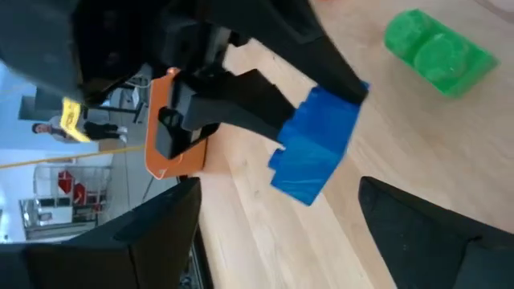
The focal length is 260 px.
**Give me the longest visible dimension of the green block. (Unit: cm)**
That's around 6.5cm.

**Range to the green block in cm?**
Its depth is about 14.8cm.

